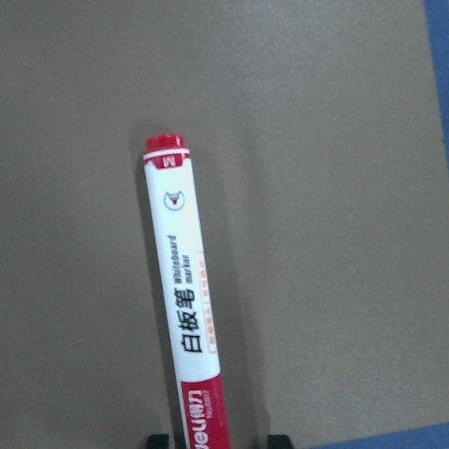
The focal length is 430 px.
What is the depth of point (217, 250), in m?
0.154
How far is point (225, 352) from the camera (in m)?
0.155
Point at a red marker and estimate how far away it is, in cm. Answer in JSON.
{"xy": [166, 158], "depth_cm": 13.6}
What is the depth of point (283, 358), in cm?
15.6
